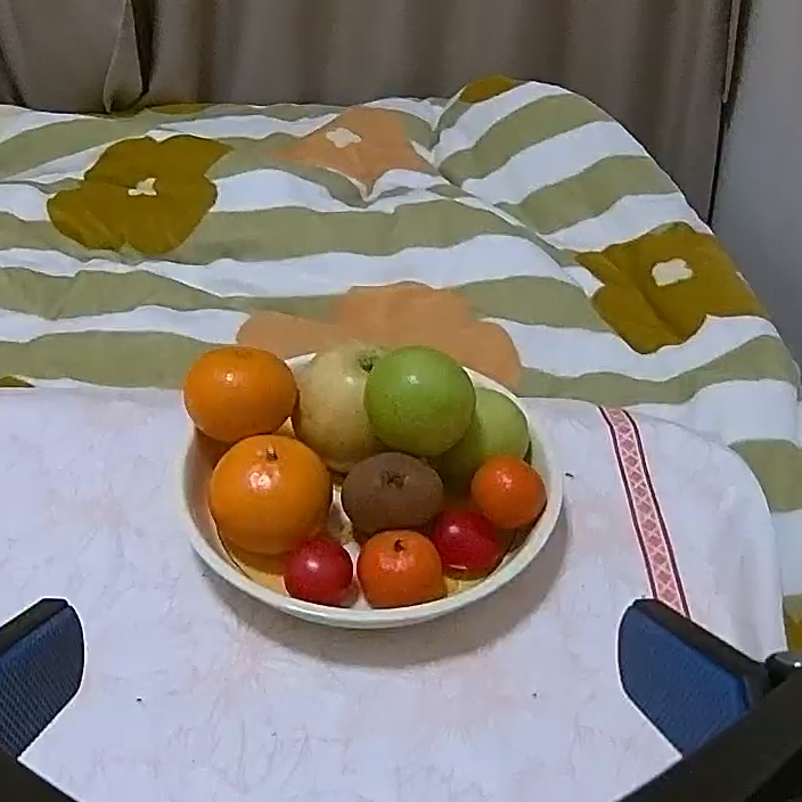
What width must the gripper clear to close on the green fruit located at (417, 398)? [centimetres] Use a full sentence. The green fruit located at (417, 398) is approximately 5.3 centimetres in width.
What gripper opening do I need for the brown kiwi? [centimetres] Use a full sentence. From the image, the width of the brown kiwi is estimated at 4.8 centimetres.
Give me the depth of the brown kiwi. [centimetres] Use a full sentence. The picture puts the brown kiwi at a depth of 38.5 centimetres.
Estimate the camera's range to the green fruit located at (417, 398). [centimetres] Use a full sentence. Measured from the camera, the green fruit located at (417, 398) is 40.0 centimetres away.
